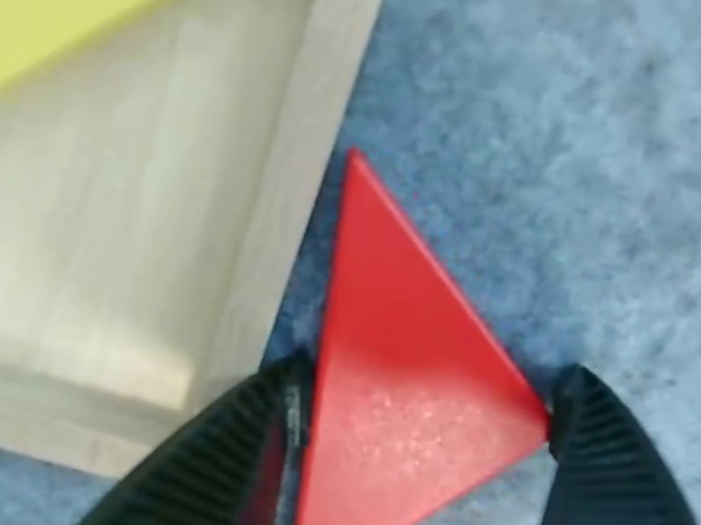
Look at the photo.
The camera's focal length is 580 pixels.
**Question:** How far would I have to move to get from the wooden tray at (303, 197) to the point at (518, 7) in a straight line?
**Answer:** 2 in

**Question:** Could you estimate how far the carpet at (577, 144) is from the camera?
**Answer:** 4 in

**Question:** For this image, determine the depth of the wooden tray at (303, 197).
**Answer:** 4 in

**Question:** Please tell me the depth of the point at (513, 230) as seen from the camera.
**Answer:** 4 in

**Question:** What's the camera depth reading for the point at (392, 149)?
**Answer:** 4 in

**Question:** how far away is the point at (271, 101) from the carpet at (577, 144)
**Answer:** 2 in

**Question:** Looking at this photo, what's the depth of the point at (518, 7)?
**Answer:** 4 in

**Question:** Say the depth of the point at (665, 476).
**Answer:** 3 in

